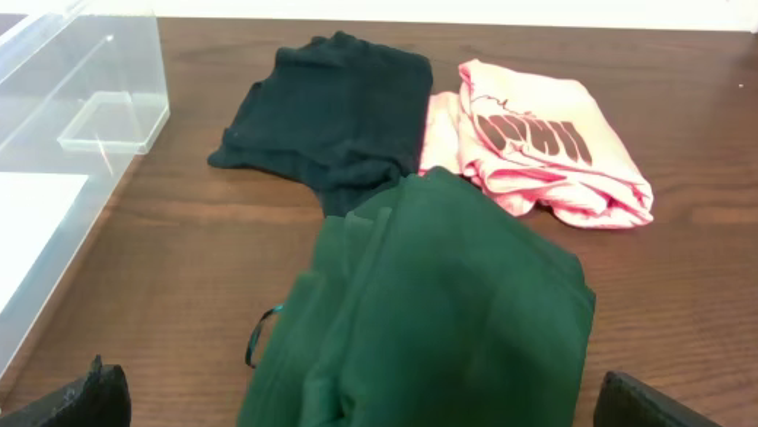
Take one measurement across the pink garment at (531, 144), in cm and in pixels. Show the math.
Actual size: about 15.5 cm
Edges: (428, 123), (635, 166)
Size in the image = sqrt((635 - 428)^2 + (166 - 123)^2) = 211 px
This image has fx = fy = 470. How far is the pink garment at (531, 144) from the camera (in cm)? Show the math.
Depth = focal length * actual size / size in the image = 470 * 15.5 / 211 = 34.5 cm
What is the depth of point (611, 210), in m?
0.315
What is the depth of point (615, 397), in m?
0.088
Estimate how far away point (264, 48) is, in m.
0.500
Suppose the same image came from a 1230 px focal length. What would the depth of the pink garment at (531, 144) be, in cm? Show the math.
Depth = focal length * actual size / size in the image = 1230 * 15.5 / 211 = 90.4 cm
